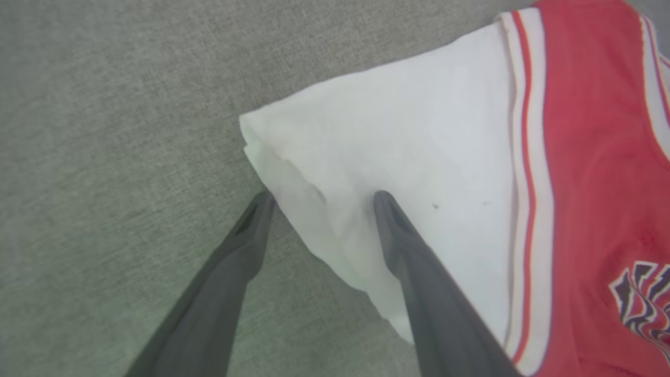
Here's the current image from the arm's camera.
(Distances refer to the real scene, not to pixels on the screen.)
measured distance the spot at pixel column 545, row 191 to the spot at pixel column 523, row 173 = 15 mm
the spot at pixel column 547, row 111 distance from the spot at pixel column 275, row 327 = 166 mm
the spot at pixel column 477, row 120 depth estimate = 123 mm
depth at the spot at pixel column 260, row 23 = 110 mm
lens-to-spot at pixel column 545, row 191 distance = 126 mm
distance between the spot at pixel column 260, row 23 and the spot at pixel column 477, row 120 = 109 mm
camera depth of the spot at pixel column 547, row 111 = 128 mm
